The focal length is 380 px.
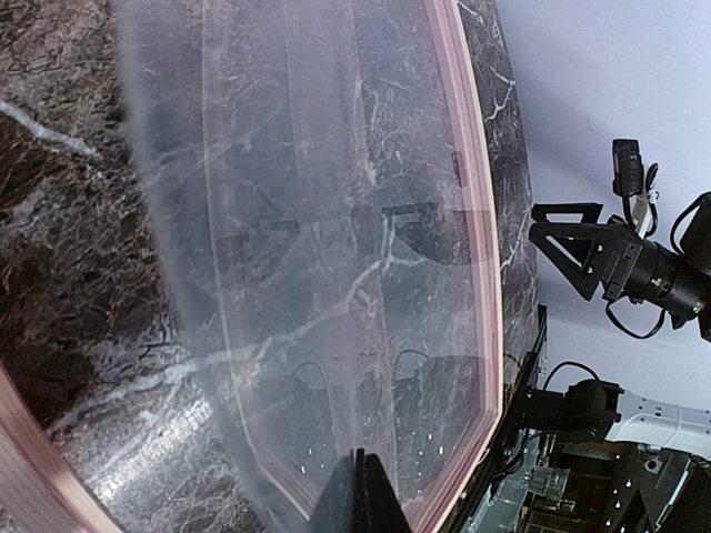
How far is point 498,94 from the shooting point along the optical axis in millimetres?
375

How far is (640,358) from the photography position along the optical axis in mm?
564

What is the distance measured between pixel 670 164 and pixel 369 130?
0.529 metres

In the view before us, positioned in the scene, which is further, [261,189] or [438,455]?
[438,455]

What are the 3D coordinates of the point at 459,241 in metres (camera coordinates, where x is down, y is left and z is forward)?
(-0.020, -0.087, 0.284)

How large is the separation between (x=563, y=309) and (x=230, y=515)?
2.209 ft

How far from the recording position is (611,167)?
47.2 cm

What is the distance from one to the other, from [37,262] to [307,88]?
0.409 feet

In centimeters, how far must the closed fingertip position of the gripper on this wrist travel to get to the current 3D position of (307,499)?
9.5

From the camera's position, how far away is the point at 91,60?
0.270 ft

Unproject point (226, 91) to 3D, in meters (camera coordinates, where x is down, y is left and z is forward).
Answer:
(-0.063, 0.043, 0.121)

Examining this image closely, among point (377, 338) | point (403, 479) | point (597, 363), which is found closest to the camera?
point (377, 338)

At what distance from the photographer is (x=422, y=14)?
0.232 m

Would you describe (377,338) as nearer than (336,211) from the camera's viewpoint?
No

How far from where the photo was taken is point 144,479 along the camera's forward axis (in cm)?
10.2

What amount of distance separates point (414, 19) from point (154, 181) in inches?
8.52

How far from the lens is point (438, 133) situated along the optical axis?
250 millimetres

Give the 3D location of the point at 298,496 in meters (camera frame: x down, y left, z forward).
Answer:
(0.109, 0.023, 0.159)

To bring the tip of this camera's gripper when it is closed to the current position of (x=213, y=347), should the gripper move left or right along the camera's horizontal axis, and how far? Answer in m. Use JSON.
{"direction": "left", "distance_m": 0.048}

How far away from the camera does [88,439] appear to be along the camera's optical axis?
88 millimetres

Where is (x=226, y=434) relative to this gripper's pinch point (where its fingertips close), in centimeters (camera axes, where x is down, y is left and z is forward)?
(0.8, 4.7, 3.6)

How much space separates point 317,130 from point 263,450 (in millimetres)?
138

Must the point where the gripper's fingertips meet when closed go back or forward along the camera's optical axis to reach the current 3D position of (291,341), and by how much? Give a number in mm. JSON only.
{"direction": "forward", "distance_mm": 61}

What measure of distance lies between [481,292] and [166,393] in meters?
0.280

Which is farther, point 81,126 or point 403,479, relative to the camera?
point 403,479

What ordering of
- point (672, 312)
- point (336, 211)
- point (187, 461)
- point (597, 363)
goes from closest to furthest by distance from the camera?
point (187, 461)
point (336, 211)
point (672, 312)
point (597, 363)

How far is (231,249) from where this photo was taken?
0.424 ft
